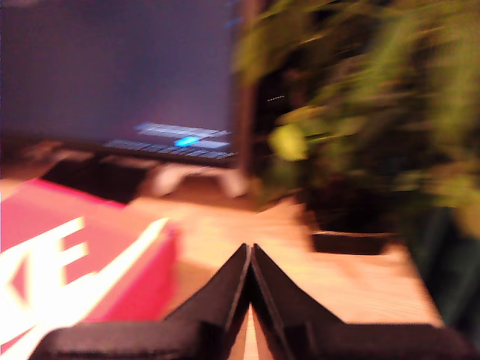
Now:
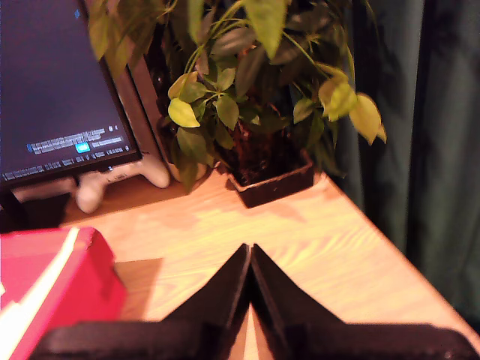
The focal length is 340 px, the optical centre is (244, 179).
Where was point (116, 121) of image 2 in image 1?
[225, 126]
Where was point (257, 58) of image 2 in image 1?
[387, 118]
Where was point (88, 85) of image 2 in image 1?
[215, 89]
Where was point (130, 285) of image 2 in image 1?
[181, 283]
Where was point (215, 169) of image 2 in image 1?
[289, 198]
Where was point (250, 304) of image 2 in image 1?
on the gripper
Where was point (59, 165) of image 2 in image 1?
[159, 149]
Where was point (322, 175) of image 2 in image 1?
[395, 246]
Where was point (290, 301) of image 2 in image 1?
on the gripper
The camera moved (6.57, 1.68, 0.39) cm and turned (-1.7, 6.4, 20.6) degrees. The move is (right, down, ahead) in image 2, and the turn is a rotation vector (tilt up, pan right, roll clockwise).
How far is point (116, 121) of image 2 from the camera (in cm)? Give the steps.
Match in image 1: (225, 126)
Lens distortion: small
With the camera's turn undone = (225, 126) rotated by (1.7, -6.4, -20.6) degrees = (167, 132)
Shift in x = 167 - 116 = 51 px
Pixels from centre = 167 - 244 = -77 px
Depth = (focal length * move right - pixels from centre * move ahead) / shift = (340 * 6.57 - (-77) * 0.39) / 51 = (2233.8 - (-30.03)) / 51 = 2263.83 / 51 = 44.4 cm
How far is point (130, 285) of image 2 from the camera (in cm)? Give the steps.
Match in image 1: (181, 283)
Lens distortion: small
With the camera's turn undone = (181, 283) rotated by (1.7, -6.4, -20.6) degrees = (182, 297)
Shift in x = 182 - 130 = 52 px
Pixels from centre = 182 - 244 = -62 px
Depth = (focal length * move right - pixels from centre * move ahead) / shift = (340 * 6.57 - (-62) * 0.39) / 52 = (2233.8 - (-24.18)) / 52 = 2257.98 / 52 = 43.4 cm
